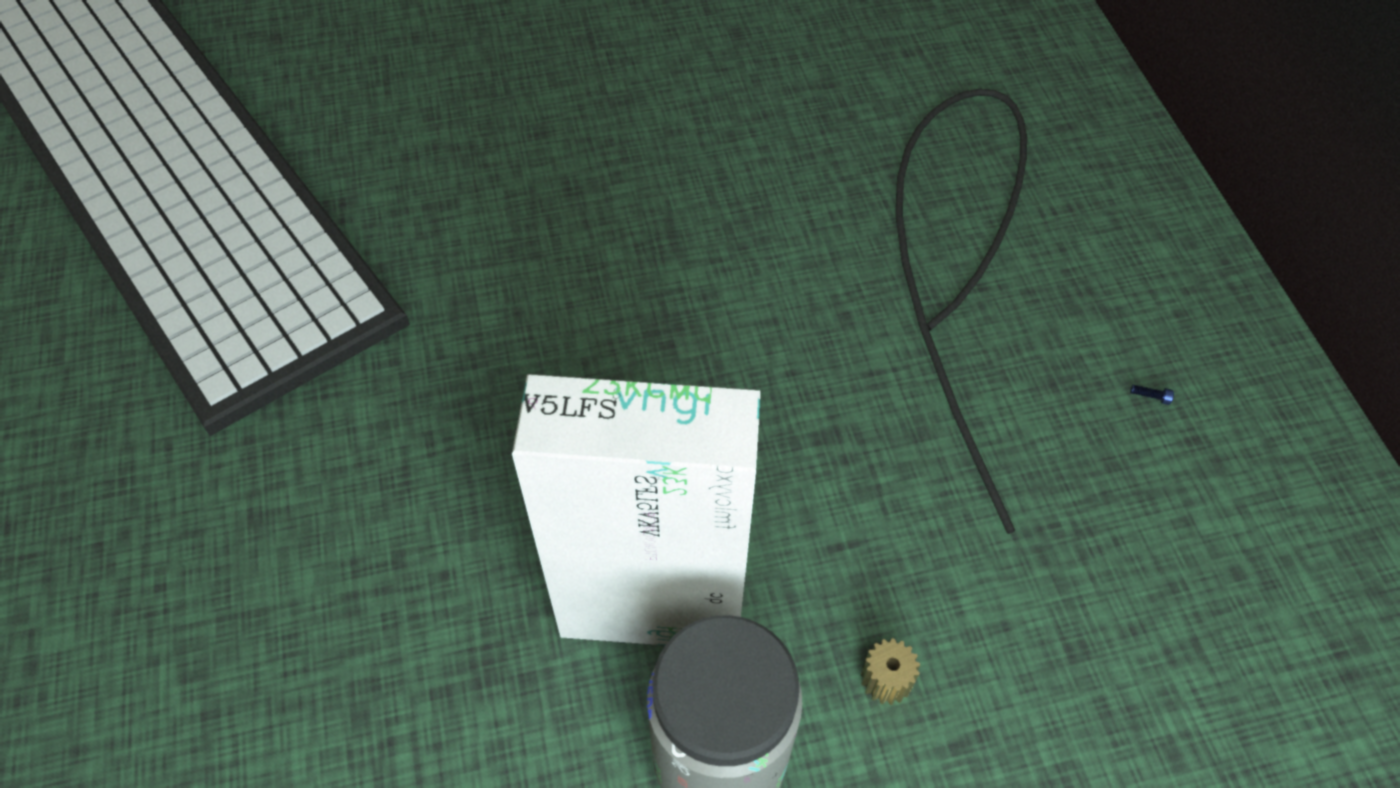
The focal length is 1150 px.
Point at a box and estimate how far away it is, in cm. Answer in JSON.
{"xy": [638, 501], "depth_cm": 45.4}
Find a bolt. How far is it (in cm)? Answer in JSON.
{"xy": [1153, 393], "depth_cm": 66.8}
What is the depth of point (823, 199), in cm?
75.6
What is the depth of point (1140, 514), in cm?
63.3
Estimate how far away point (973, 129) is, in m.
0.791
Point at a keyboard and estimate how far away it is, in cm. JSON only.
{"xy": [187, 204], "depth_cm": 72.6}
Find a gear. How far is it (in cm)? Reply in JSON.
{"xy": [890, 671], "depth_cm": 56.1}
